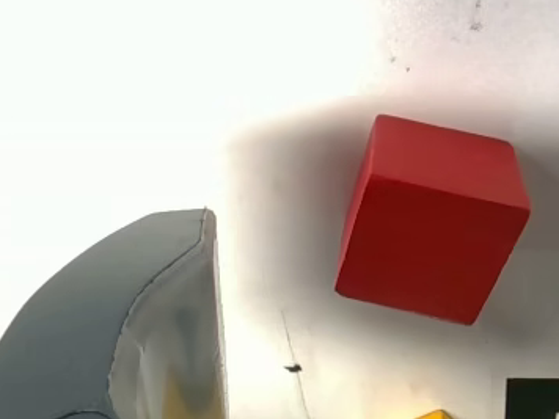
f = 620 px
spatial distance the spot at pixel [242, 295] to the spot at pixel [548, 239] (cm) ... 11
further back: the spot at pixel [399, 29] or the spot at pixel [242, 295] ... spot at pixel [242, 295]
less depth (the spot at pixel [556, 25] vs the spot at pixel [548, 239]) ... spot at pixel [556, 25]
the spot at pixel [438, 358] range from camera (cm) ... 24
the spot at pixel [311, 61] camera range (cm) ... 19
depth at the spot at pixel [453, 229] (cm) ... 16
